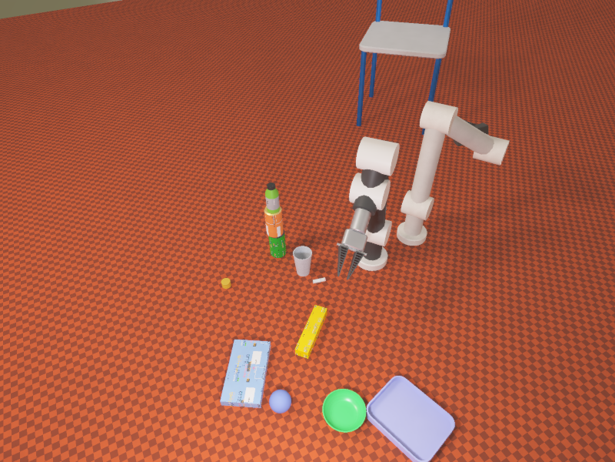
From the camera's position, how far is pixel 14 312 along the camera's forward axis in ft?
5.148

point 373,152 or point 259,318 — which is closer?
point 373,152

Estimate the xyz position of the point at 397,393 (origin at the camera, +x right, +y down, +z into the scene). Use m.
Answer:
(0.280, 0.503, 1.311)

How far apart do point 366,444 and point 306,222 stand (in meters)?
0.960

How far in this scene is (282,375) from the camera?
1.367 meters

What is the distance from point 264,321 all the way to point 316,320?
7.57 inches

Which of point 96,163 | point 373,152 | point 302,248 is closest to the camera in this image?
point 373,152

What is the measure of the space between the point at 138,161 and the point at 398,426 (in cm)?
182.5

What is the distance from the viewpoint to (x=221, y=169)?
2207 millimetres

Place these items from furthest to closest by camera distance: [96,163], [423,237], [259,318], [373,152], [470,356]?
[96,163] > [423,237] > [259,318] > [470,356] > [373,152]

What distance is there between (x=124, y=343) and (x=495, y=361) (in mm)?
1251

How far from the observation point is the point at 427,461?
1.149 m

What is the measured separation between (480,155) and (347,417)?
104.3cm

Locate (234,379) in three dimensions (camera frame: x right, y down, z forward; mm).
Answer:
(-230, 466, 1328)

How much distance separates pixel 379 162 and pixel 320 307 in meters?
0.564

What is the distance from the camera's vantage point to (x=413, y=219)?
1.710m

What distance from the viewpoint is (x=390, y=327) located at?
4.884 feet

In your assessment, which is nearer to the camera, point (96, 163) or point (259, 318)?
point (259, 318)

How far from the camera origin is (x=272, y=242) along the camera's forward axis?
5.514 ft

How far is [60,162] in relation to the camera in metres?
2.278

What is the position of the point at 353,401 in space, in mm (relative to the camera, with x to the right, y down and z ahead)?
(139, 518, 1289)

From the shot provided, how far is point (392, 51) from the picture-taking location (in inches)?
84.49

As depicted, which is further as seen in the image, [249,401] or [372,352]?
[372,352]
